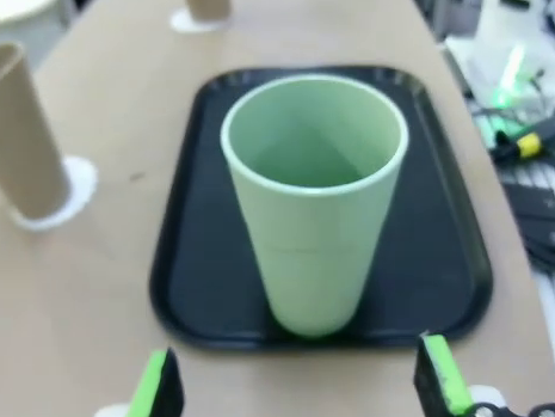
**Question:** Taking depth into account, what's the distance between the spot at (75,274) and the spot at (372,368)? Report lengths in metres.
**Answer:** 0.253 metres

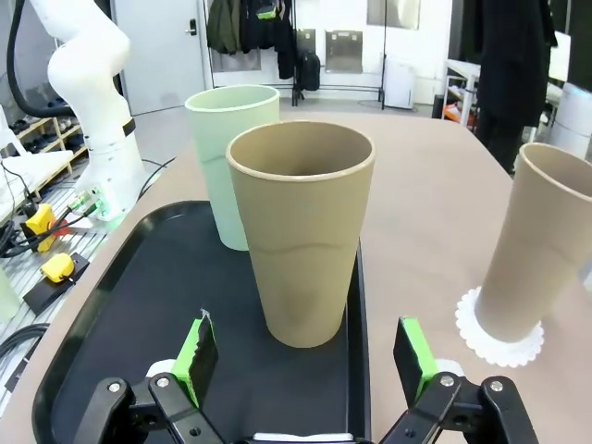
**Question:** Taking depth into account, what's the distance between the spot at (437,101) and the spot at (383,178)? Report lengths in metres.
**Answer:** 3.018 metres

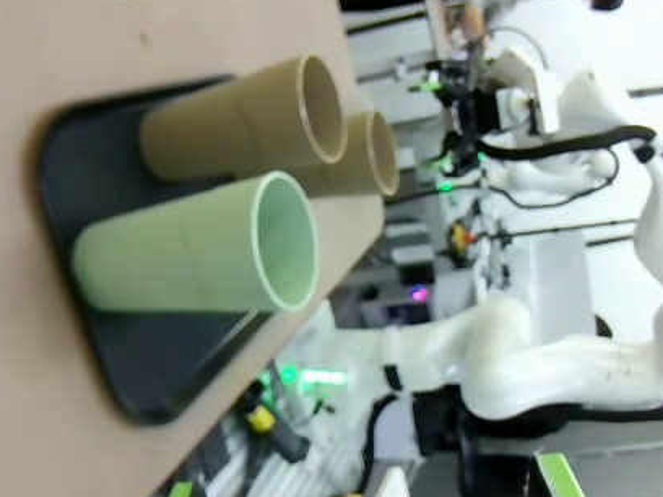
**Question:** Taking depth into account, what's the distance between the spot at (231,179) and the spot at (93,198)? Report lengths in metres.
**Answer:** 0.192 metres

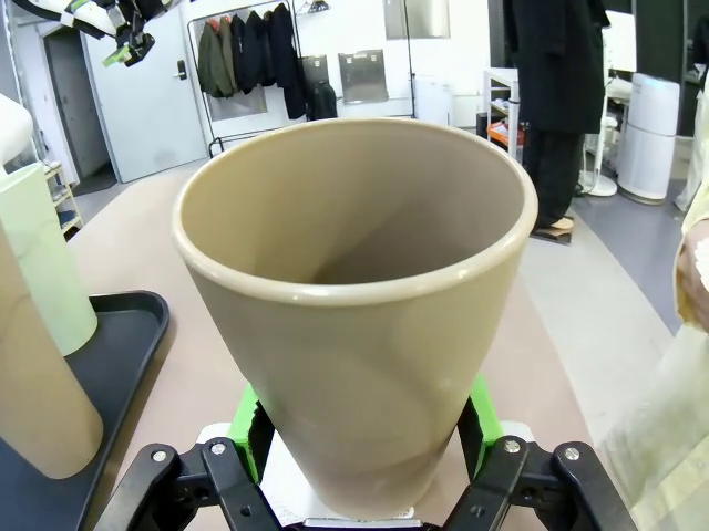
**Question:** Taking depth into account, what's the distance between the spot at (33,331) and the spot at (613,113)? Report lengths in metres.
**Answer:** 3.173 metres

